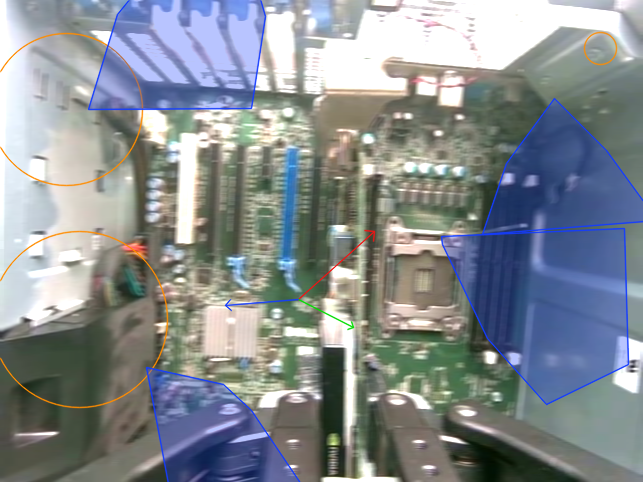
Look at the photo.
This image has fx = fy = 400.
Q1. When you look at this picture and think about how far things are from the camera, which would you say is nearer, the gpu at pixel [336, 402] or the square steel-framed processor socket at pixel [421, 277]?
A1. the gpu

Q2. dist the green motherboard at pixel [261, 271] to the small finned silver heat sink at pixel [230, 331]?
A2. 55 millimetres

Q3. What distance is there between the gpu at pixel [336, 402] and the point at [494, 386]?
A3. 274 millimetres

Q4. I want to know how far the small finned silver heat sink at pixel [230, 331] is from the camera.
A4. 322 millimetres

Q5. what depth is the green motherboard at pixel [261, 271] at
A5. 327 millimetres

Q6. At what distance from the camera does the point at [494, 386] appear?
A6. 343 millimetres

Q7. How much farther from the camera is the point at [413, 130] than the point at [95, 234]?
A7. 65 millimetres

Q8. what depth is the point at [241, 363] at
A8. 330 millimetres

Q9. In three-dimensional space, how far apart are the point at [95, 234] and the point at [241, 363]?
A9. 151 millimetres

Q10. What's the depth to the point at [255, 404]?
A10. 334 millimetres

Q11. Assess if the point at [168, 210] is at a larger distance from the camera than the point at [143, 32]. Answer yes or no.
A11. yes

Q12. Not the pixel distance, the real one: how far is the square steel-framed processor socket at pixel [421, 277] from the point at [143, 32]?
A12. 261 millimetres

